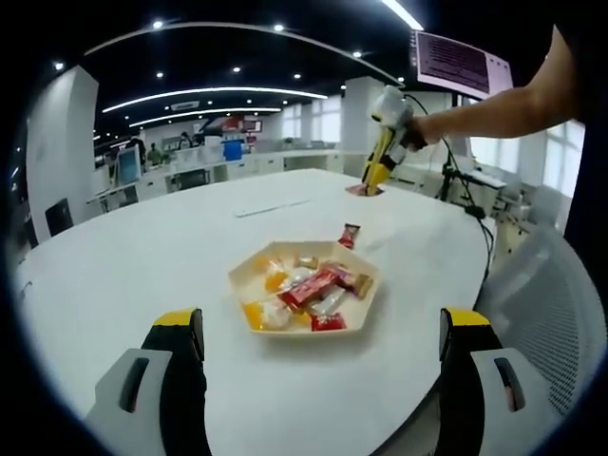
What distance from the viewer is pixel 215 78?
11.274ft

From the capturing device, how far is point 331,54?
2.968 metres

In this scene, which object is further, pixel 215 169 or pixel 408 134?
pixel 215 169

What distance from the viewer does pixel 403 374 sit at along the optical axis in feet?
0.512

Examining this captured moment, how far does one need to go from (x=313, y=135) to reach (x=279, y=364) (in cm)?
618.5

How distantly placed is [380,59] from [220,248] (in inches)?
173.97

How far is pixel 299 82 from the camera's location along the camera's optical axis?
14.359 feet

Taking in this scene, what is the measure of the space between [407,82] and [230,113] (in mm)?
5360

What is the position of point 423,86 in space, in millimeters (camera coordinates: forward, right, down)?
(3377, 2492, -3267)

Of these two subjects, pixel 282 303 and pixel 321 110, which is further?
pixel 321 110

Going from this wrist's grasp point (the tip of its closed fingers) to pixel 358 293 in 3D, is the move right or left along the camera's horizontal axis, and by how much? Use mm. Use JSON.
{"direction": "right", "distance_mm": 60}

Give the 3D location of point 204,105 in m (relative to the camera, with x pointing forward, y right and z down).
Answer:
(4.824, -3.588, -3.838)

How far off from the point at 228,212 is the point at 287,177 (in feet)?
1.889

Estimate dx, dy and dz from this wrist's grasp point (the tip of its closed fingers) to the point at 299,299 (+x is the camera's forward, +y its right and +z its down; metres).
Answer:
(0.109, -0.019, 0.039)

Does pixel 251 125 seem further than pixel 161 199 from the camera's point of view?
Yes

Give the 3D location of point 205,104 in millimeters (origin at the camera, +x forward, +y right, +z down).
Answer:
(4813, -3551, -3860)

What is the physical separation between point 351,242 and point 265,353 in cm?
28.3

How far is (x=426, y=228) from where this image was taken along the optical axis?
49.8 centimetres

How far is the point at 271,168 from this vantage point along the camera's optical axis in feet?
8.486

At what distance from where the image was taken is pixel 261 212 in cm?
59.2

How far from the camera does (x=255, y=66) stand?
3.333 metres

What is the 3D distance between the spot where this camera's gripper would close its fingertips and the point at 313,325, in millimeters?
103

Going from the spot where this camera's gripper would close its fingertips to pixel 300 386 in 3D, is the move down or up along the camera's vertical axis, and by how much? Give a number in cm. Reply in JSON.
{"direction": "down", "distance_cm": 10.8}

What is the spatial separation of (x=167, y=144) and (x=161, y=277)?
7189 millimetres

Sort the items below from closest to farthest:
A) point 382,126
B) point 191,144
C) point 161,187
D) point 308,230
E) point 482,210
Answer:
point 382,126 < point 308,230 < point 482,210 < point 161,187 < point 191,144

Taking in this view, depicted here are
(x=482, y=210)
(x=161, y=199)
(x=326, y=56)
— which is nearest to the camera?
(x=482, y=210)

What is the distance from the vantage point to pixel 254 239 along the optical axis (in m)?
0.433
